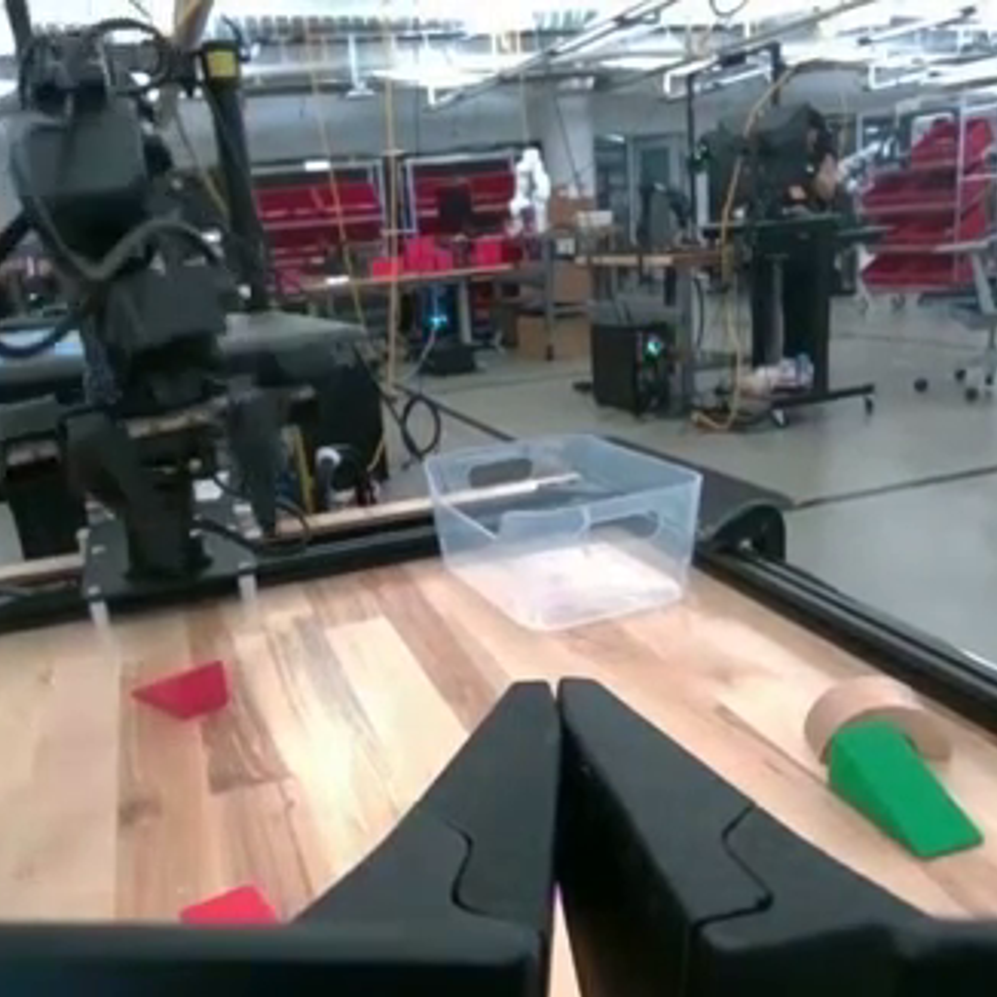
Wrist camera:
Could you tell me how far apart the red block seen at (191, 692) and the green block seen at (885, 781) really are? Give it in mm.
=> 379 mm
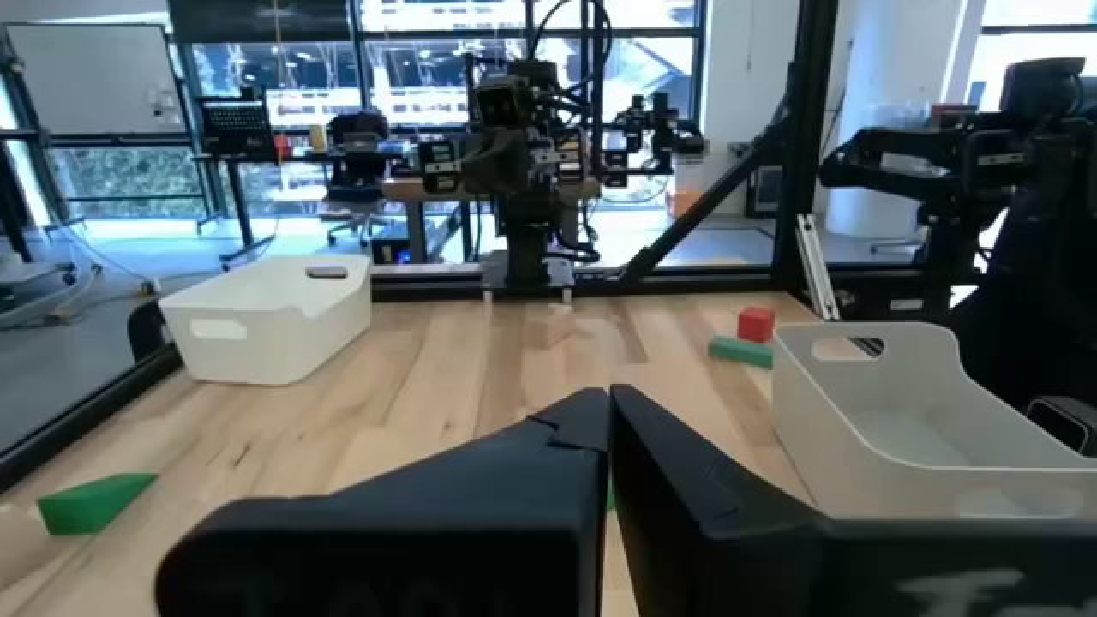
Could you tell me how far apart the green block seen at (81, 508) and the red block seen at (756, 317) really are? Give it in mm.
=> 603 mm
